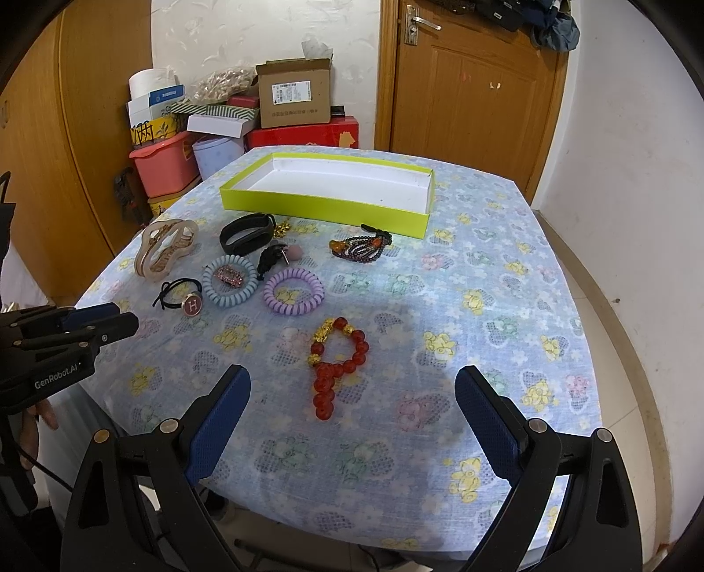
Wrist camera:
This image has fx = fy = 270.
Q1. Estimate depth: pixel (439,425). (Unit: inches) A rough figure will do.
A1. approx. 6 in

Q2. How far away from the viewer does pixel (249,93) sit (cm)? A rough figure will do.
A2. approx. 69 cm

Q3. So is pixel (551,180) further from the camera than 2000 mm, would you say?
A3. no

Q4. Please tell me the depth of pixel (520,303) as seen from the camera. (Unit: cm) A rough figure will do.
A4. approx. 23 cm

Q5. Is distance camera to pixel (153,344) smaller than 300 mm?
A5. yes

